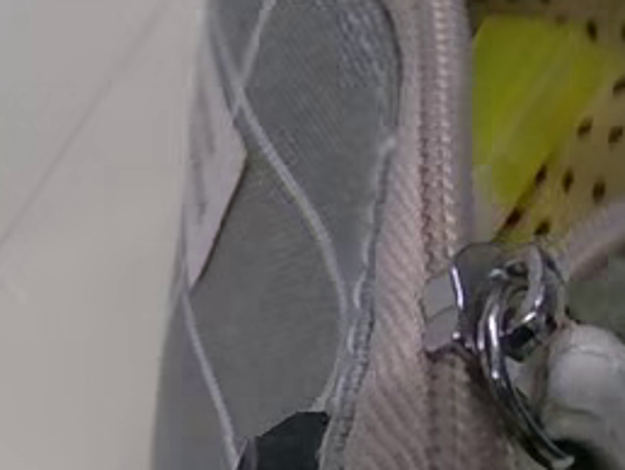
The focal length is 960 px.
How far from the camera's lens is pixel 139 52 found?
1.325 feet

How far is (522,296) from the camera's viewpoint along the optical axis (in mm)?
65

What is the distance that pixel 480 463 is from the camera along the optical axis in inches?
2.37

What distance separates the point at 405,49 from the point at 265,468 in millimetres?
40

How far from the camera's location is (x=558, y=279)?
0.216 ft

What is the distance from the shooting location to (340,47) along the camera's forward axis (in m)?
0.108

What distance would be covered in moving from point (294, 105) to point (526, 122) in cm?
7.3

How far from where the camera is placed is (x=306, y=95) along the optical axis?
0.391 ft

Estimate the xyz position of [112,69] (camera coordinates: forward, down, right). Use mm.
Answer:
(408, -68, -83)

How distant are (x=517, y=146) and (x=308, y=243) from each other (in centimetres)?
7.2

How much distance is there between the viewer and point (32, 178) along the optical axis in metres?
0.376

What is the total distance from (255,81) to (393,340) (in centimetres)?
7.6

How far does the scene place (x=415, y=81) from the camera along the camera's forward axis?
86 mm

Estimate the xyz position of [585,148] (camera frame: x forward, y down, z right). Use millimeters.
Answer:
(180, -15, 49)

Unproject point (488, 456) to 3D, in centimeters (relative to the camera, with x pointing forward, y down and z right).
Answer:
(6.1, 1.4, 1.1)

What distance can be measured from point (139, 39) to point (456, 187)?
1.167 ft

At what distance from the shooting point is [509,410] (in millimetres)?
62
